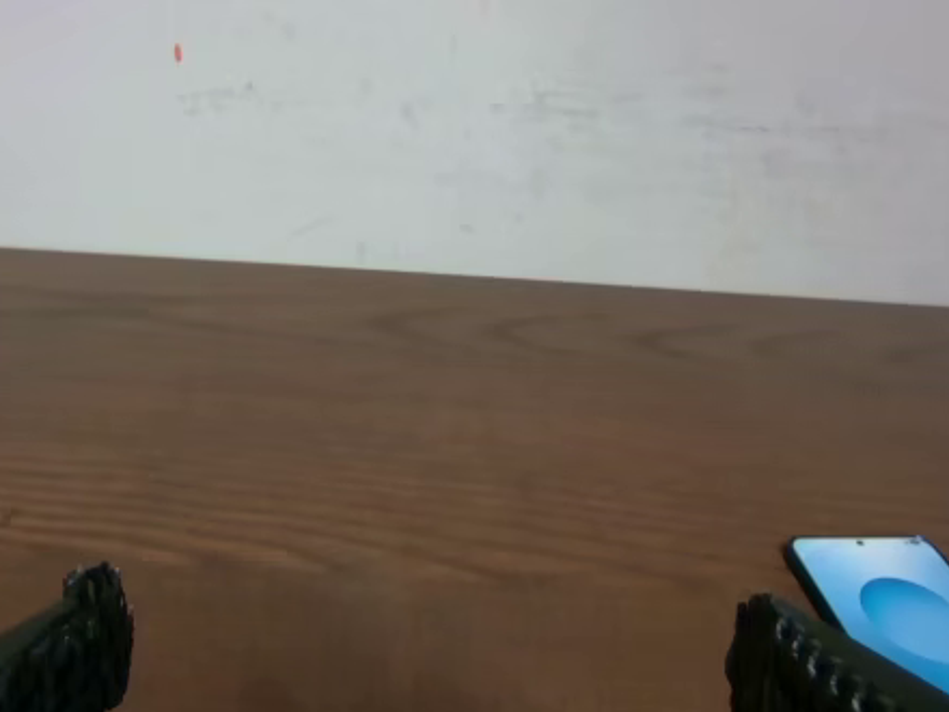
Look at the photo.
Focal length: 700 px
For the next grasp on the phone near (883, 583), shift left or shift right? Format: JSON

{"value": "right"}

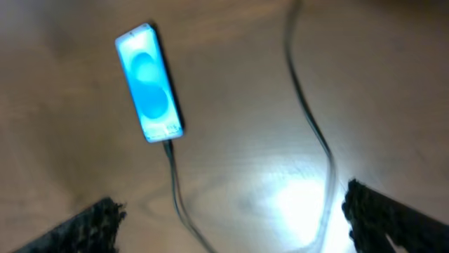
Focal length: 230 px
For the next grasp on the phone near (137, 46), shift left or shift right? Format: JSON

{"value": "left"}

